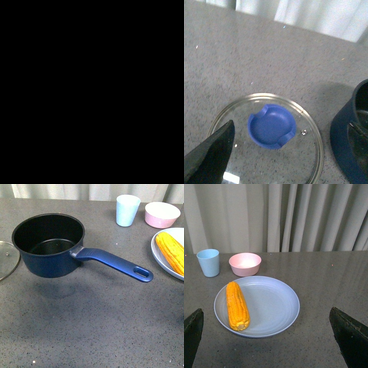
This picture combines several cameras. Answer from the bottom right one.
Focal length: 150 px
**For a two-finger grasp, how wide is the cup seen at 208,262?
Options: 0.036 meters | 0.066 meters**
0.066 meters

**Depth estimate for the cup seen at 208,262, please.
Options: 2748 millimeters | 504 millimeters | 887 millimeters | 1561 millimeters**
504 millimeters

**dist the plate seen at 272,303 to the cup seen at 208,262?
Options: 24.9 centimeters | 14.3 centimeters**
24.9 centimeters

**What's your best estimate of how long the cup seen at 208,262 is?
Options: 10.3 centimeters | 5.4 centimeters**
10.3 centimeters

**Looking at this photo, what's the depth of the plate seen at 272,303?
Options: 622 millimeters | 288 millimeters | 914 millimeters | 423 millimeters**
423 millimeters

